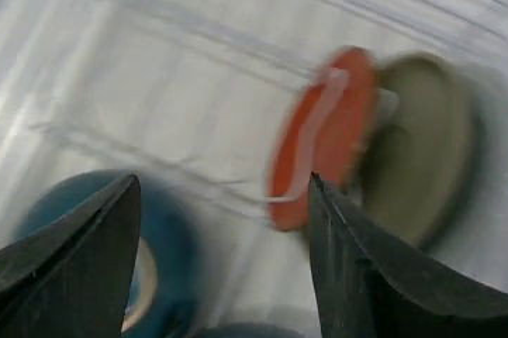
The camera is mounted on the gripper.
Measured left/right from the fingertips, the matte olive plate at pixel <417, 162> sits four inches to the right.
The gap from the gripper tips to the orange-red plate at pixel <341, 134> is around seven inches.
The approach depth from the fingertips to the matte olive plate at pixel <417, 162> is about four inches.
